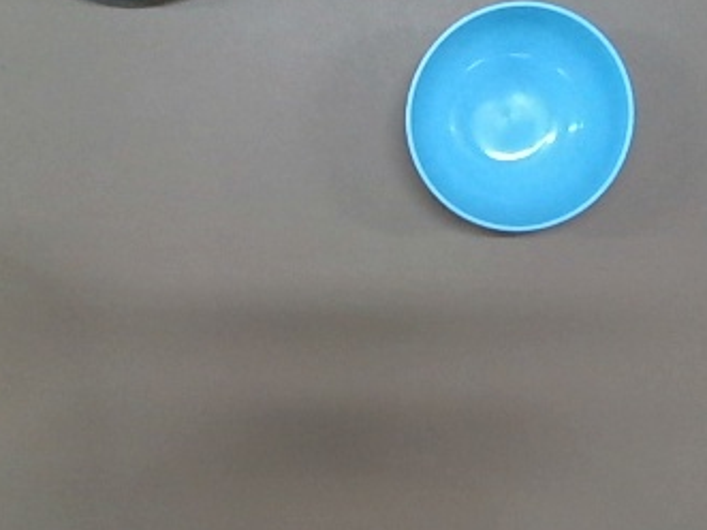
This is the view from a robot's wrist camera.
Give your best guess for how wide the bowl at (520, 97) is. In centimetres, please. Roughly is fine. Write numbers in words.
Answer:
Thirteen centimetres
Give the depth of the bowl at (520, 97) relative to the camera. In centimetres, please. Roughly is fine. Write numbers in words.
Answer:
Fifty-two centimetres
